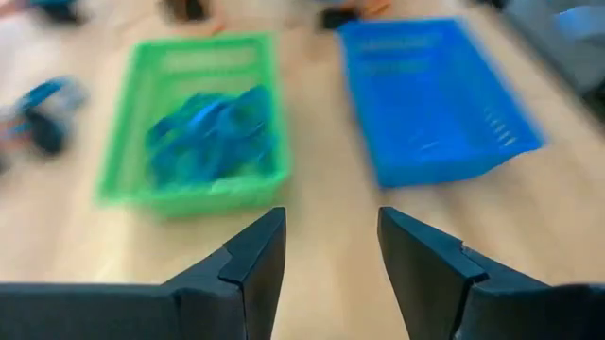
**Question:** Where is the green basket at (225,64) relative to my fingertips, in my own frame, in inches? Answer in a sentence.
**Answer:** Travel 3 inches left, 2 inches up and 8 inches forward.

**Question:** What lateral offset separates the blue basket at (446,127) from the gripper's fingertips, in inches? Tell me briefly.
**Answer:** Looks like 5 inches right.

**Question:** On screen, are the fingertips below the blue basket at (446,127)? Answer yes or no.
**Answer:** Yes.

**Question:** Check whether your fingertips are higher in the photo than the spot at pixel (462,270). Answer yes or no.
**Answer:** Yes.

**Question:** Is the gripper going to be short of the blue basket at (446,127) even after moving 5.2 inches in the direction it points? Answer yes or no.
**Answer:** Yes.

